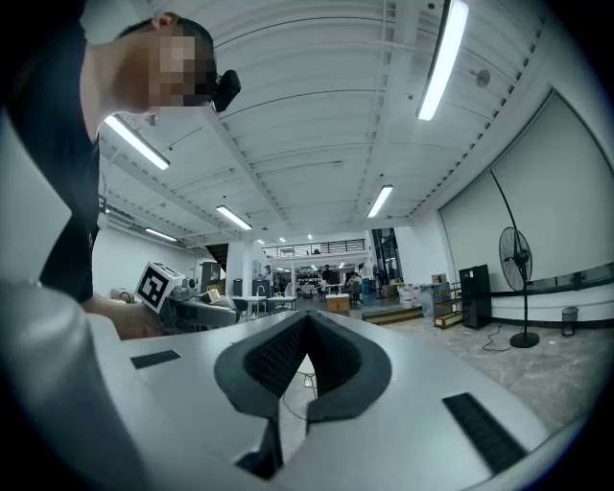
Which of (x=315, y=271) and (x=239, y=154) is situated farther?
(x=315, y=271)

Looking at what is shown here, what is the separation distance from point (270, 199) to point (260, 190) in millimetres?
450

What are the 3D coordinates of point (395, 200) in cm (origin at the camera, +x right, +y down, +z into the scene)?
(226.4, -103.0, 327.6)

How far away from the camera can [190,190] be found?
7.869 ft

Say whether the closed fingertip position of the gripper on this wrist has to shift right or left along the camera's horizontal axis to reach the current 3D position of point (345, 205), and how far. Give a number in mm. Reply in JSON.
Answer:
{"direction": "right", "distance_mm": 977}

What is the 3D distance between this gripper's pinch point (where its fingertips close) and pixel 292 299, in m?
4.179

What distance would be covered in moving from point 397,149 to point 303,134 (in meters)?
1.437

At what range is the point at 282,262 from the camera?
5281mm

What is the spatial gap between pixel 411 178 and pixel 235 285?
18.750 ft

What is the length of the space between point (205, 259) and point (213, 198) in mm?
3531

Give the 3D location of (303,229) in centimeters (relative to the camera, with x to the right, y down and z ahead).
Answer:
(-10.5, -36.7, 454.2)

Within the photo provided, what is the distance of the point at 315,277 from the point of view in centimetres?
554.8

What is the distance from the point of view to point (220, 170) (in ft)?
6.729

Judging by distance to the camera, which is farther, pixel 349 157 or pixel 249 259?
pixel 249 259

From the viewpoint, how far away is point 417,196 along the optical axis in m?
3.004

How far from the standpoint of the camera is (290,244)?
17.581 ft

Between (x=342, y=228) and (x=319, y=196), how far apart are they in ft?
5.773

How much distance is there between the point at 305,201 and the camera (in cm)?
324.8

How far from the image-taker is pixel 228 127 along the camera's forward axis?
1.379 meters

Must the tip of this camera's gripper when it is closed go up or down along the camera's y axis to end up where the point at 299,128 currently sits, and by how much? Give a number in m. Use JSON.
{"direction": "up", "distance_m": 1.452}

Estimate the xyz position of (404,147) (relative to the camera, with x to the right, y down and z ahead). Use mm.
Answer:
(1478, -1429, 1716)

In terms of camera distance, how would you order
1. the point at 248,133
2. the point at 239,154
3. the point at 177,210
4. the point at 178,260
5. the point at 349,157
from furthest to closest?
1. the point at 178,260
2. the point at 177,210
3. the point at 349,157
4. the point at 239,154
5. the point at 248,133

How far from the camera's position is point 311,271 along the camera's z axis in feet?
18.377

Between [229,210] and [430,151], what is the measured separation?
383.9 centimetres

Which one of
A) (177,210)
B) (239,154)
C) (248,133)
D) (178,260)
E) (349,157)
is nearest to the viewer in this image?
(248,133)

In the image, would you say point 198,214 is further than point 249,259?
No

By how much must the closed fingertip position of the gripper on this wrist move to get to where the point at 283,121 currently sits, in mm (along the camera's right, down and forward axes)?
(-270, -1473, 1301)
